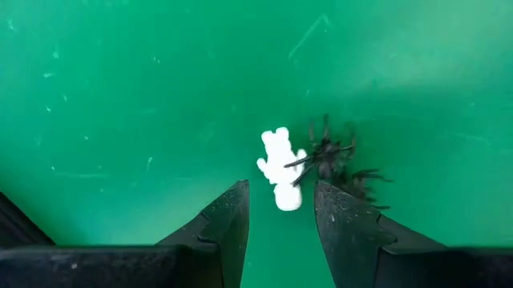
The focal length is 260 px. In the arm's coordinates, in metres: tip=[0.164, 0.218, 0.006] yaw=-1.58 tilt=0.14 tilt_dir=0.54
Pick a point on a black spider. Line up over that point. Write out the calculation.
Black spider: at (325, 157)
Going straight down, the gripper lands at: (282, 189)
Gap right in the image ≈ 0.018 m
Gap up in the image ≈ 0.013 m
Image right, in the arm's axes = (cos(yaw), sin(yaw)) = (cos(-1.58), sin(-1.58)) = (-0.009, -1.000)
Image up, in the arm's axes = (-sin(yaw), cos(yaw)) = (1.000, -0.009)
Move = gap right · image right + gap up · image up = 0.018 · (-0.009, -1.000) + 0.013 · (1.000, -0.009) = (0.013, -0.018) m
Target = tip + move = (0.164, 0.218) + (0.013, -0.018) = (0.177, 0.200) m
Distance to move = √(0.013² + (-0.018)²) = 0.022 m
Already lined up (within 0.02 m)? 0.022 ≥ 0.02, so no
